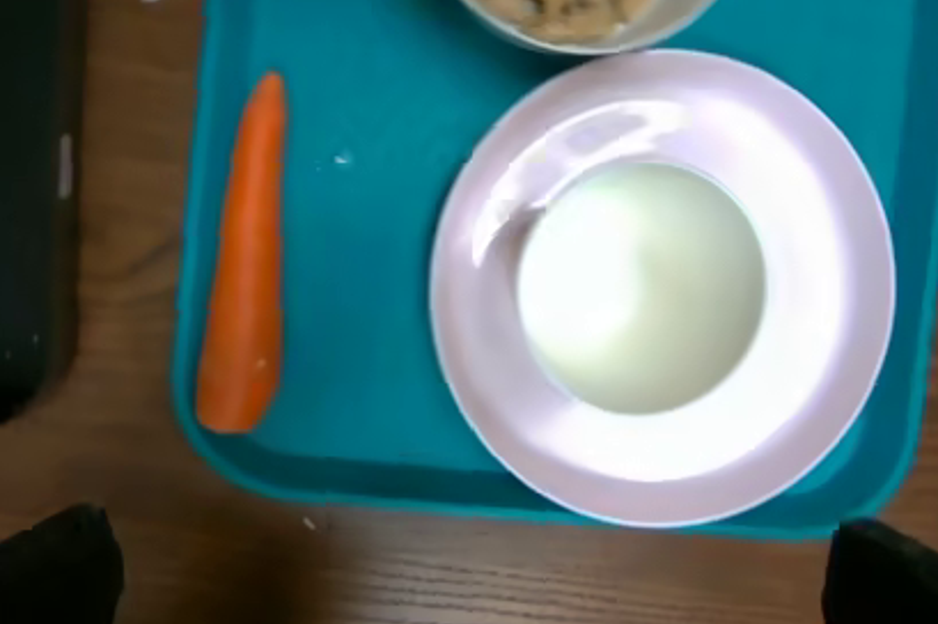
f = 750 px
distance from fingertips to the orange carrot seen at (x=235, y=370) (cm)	20.0
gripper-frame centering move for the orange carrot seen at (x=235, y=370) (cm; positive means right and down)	(-8.8, 7.8)
